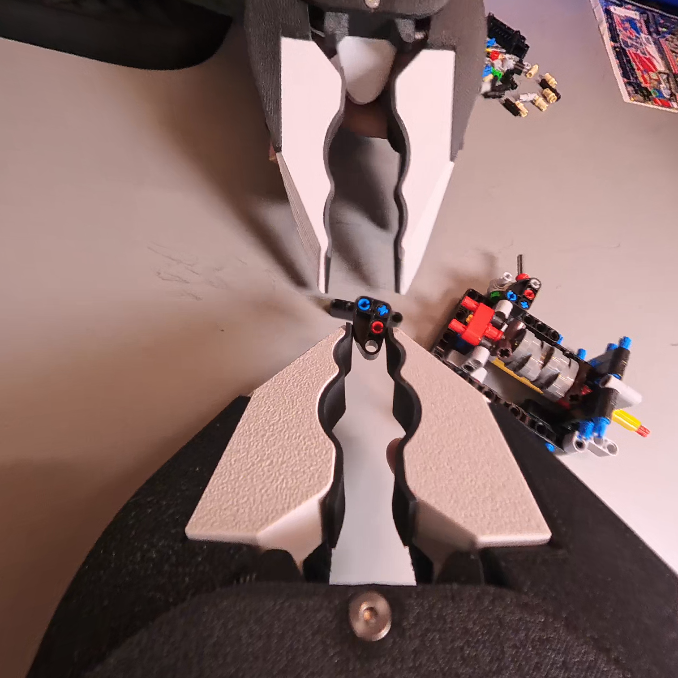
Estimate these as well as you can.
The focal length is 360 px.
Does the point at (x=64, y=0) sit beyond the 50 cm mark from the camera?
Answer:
no
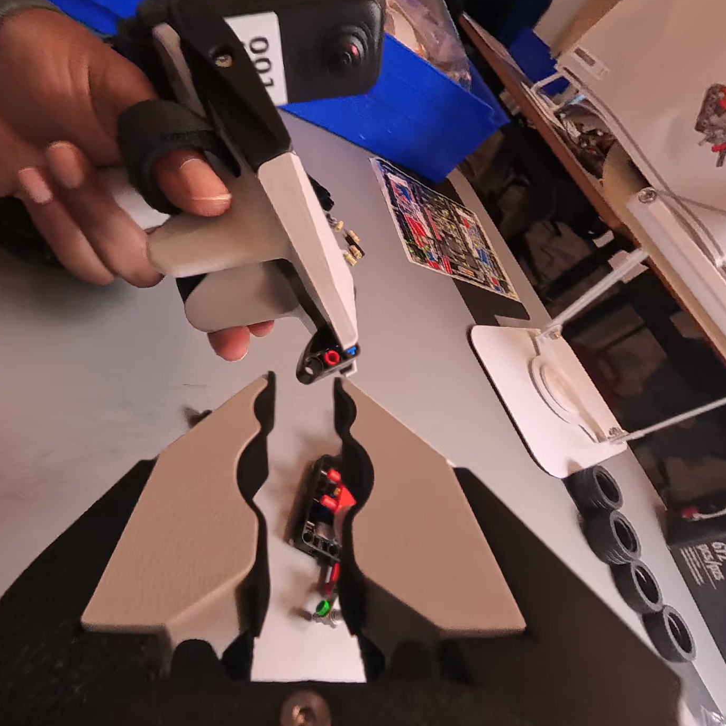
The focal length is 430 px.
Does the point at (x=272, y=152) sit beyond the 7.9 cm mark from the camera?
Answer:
yes
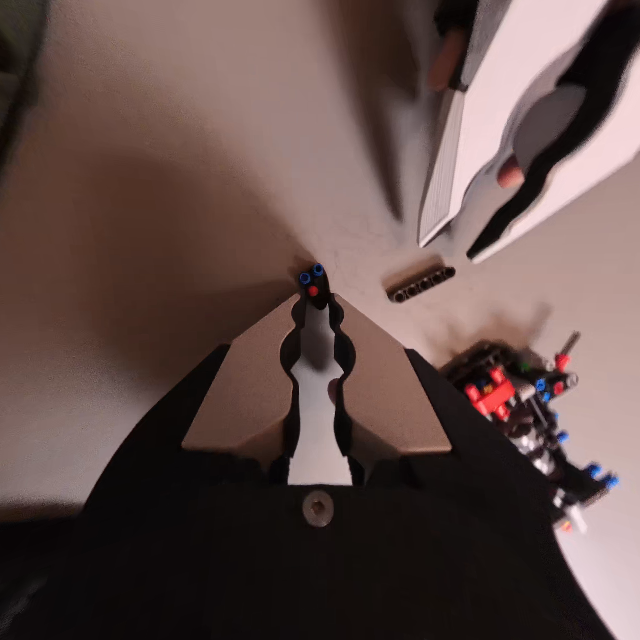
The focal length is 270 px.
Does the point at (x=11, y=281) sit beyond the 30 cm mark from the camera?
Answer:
no
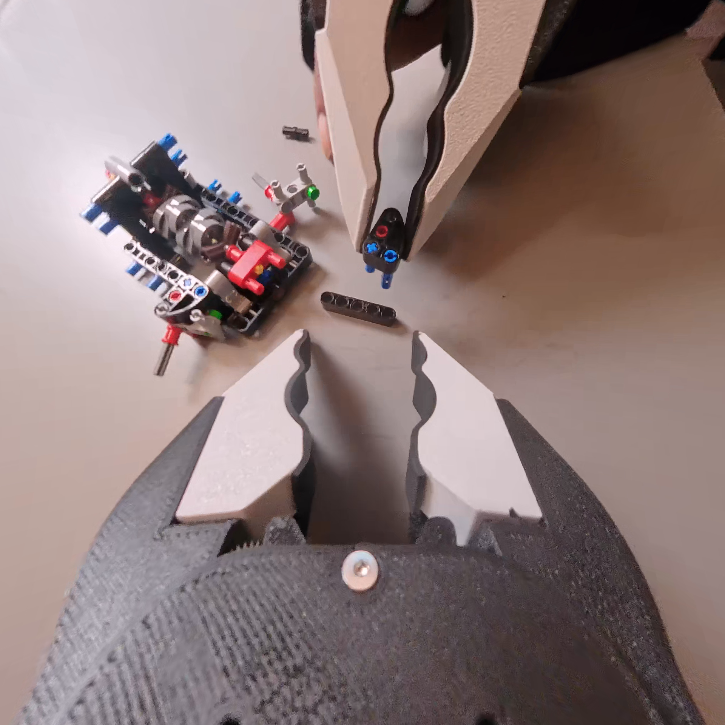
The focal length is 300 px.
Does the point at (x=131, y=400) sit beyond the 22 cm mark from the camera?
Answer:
no
